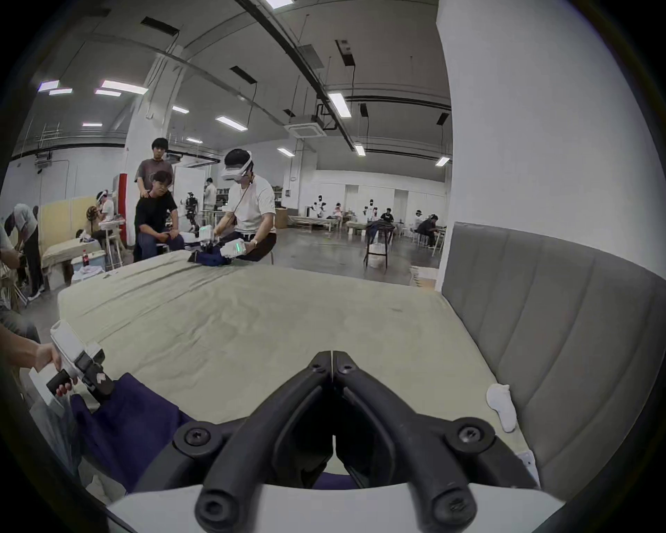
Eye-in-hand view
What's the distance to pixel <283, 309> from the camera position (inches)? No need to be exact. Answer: about 27 inches
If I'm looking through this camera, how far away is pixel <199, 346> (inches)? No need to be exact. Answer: about 16 inches
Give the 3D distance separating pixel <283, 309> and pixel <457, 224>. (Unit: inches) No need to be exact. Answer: about 35 inches
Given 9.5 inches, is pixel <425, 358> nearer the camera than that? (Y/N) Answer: N
